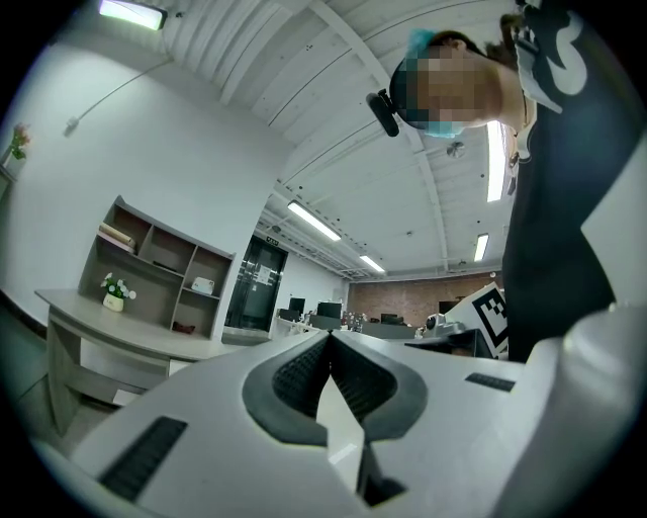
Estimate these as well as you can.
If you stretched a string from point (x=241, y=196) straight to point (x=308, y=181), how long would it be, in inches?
About 56.9 in.
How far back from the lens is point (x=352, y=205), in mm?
About 2762 mm.
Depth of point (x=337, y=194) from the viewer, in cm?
About 256.2 cm.
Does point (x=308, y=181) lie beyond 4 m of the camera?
No.
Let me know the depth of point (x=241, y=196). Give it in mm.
About 1212 mm.
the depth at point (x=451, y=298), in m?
About 3.926 m.
